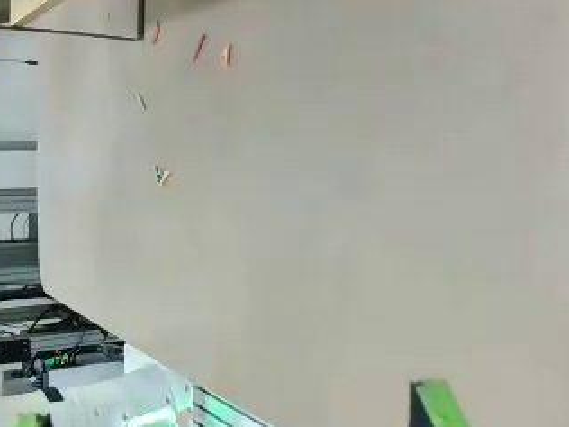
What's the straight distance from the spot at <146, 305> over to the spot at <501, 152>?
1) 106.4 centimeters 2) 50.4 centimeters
2
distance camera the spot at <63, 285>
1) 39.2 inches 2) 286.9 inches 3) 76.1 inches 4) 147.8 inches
1
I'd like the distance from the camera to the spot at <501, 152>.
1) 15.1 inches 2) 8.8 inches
1
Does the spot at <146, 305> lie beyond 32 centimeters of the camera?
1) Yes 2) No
1
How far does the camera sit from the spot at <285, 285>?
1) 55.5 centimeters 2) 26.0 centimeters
1
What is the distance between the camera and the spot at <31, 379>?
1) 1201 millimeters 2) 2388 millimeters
2
